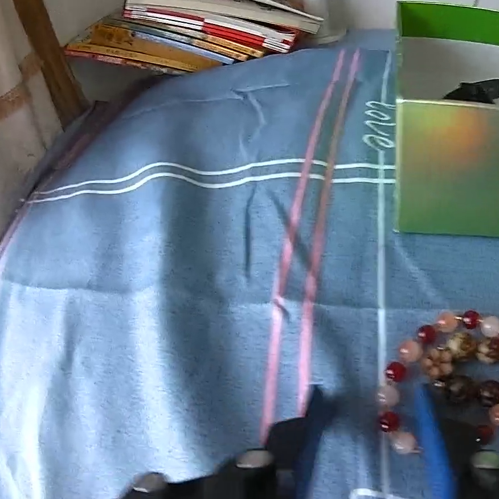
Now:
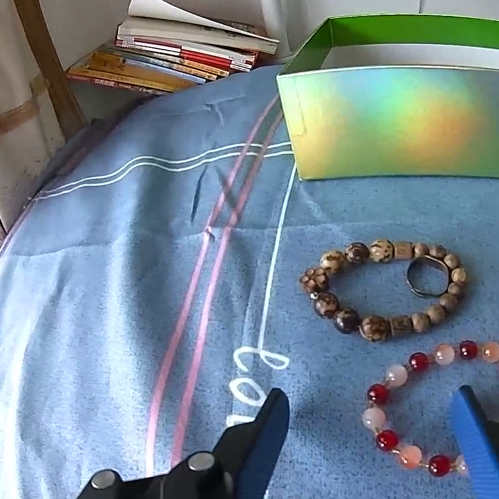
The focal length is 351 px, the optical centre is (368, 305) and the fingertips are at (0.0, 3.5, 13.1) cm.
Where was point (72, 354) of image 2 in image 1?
[106, 458]
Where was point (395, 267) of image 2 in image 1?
out of view
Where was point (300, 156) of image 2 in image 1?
[402, 205]
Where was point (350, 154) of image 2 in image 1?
[465, 210]
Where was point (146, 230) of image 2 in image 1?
[184, 290]
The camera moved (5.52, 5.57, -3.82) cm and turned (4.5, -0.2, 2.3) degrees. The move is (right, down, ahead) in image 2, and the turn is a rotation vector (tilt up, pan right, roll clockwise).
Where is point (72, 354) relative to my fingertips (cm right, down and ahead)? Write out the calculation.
In image 1: (106, 458)
Lens distortion: too large to triangulate
Estimated depth ≈ 14.8 cm
Right of the camera ≈ -17.1 cm
Down from the camera ≈ 2.9 cm
Offset = (right, down, depth) − fingertips = (-17.1, 2.9, 14.8) − (0.0, 3.5, 13.1) = (-17.1, -0.6, 1.7) cm
Between the fingers? no
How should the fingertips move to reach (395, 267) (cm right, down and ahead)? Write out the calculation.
In image 1: out of view, so can't triangulate
Estimated depth ≈ 16.4 cm
Right of the camera = (x − centre x) × depth ÷ focal length = (395 − 368) × 16.4 ÷ 351 = 1.3 cm
Down from the camera = (y − centre y) × depth ÷ focal length = (267 − 305) × 16.4 ÷ 351 = -1.8 cm
Offset = (right, down, depth) − fingertips = (1.3, -1.8, 16.4) − (0.0, 3.5, 13.1) = (1.3, -5.3, 3.3) cm
Between the fingers? no
